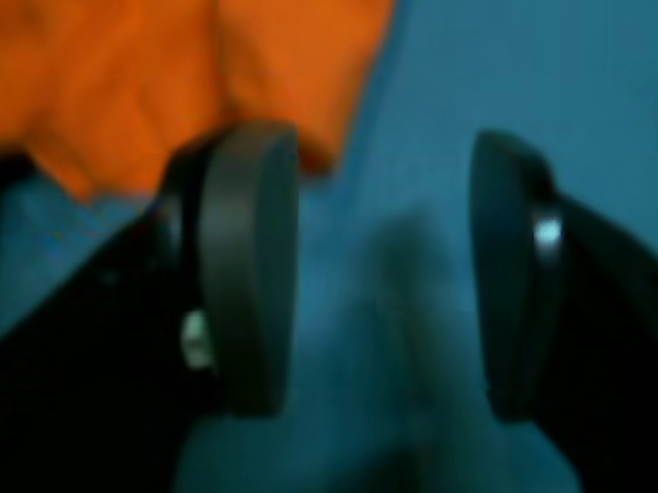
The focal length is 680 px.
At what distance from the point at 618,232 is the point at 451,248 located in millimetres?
69

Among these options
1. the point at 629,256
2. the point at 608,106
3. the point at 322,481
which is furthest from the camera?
the point at 322,481

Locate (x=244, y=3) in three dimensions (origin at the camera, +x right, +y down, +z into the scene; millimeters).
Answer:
(-20, -58, 159)

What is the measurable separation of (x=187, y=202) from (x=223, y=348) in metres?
0.019

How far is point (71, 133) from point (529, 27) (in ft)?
0.428

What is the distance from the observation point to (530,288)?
8.0 centimetres

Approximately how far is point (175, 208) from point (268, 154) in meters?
0.014

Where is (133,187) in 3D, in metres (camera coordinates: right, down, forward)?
(-0.054, -0.017, 0.192)

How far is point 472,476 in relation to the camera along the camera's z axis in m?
0.152

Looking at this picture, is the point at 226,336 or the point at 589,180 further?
the point at 589,180

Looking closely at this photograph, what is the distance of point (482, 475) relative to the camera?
5.93 inches

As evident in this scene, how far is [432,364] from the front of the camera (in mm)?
154

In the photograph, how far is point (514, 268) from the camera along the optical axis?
8.5 cm

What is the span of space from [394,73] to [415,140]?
0.66 inches

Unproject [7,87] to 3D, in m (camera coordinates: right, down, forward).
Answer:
(-0.096, -0.048, 0.208)

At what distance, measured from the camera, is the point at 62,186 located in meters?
0.205

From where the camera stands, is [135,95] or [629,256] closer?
[629,256]

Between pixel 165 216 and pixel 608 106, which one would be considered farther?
pixel 608 106

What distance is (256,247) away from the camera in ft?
0.276

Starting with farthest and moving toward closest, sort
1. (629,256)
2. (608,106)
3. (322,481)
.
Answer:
(322,481), (608,106), (629,256)

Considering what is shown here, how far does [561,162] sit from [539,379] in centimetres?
6.4

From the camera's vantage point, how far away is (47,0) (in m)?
0.201

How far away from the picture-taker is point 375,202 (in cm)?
15.8
